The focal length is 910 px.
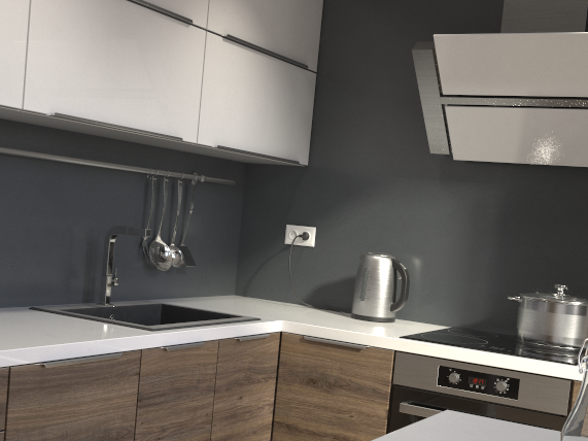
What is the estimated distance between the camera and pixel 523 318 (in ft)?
10.6

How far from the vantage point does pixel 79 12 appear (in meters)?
2.70

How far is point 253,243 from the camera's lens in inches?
161

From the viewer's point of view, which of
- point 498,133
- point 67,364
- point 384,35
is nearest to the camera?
point 67,364

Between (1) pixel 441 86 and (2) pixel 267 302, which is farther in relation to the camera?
(2) pixel 267 302

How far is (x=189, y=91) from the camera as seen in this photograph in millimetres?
3191

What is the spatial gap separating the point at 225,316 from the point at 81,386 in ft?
3.10

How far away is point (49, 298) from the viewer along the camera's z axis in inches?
123

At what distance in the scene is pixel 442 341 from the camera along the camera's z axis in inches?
121

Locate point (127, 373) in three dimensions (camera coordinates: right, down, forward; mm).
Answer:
(-473, 434, 2567)

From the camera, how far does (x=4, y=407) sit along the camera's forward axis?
218cm

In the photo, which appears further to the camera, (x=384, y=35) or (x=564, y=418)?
(x=384, y=35)

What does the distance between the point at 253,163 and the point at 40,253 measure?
1.29 meters

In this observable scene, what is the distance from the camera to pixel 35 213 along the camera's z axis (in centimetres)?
303

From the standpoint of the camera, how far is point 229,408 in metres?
3.05

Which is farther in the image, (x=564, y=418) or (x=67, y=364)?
(x=564, y=418)

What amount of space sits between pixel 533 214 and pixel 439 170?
16.7 inches

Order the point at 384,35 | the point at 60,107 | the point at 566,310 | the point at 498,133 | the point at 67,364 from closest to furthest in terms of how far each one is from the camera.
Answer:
the point at 67,364 < the point at 60,107 < the point at 566,310 < the point at 498,133 < the point at 384,35

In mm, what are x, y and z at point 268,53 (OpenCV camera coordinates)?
(-100, -647, 3595)

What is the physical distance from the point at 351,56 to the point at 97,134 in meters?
1.22

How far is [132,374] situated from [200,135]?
1011 millimetres

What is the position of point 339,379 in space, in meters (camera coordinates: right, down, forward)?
(0.16, 0.56, 3.19)

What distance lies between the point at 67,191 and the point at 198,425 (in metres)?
0.93
